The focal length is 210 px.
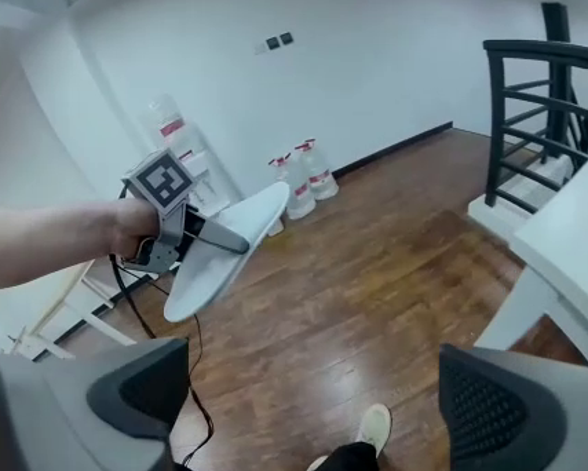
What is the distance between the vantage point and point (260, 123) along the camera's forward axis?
5.857ft

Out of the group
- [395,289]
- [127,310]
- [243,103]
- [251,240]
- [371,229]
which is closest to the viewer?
[251,240]

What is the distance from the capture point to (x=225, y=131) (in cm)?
175.1

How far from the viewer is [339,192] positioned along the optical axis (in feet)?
6.574

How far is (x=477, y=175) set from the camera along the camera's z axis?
53.22 inches

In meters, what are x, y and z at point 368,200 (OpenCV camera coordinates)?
(0.634, -0.307, 1.703)

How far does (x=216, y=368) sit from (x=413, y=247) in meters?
1.390

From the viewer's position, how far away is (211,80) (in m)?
1.505

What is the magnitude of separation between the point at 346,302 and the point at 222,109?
1823 millimetres

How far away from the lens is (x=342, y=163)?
2169 millimetres

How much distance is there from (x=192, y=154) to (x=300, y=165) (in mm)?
899

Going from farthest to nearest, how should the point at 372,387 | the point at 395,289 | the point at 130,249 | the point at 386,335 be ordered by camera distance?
1. the point at 395,289
2. the point at 386,335
3. the point at 372,387
4. the point at 130,249

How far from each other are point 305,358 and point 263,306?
47.0cm

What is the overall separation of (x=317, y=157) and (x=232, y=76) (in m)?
1.036

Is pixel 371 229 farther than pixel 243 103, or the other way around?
pixel 243 103

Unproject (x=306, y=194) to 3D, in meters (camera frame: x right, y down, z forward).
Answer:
(0.109, -0.368, 1.860)

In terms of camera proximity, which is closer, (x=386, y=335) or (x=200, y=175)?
(x=386, y=335)

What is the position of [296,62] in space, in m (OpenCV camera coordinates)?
(-0.007, -1.533, 1.560)

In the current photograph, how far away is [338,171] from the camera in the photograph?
2200 millimetres

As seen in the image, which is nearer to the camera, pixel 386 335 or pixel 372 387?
pixel 372 387

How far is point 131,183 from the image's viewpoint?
22.4 centimetres

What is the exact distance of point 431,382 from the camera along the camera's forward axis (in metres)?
0.606

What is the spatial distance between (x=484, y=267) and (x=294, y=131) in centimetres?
186.4
